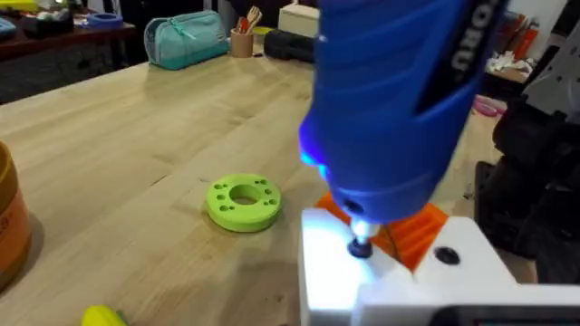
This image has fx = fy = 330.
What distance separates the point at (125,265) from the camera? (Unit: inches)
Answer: 12.4 in
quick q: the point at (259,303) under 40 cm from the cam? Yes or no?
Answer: yes
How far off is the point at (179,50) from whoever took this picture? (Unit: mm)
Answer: 704 mm
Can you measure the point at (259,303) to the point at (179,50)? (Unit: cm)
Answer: 58.5 cm
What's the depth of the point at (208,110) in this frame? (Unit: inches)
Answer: 23.2 in
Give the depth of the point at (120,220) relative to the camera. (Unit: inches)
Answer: 14.1 in
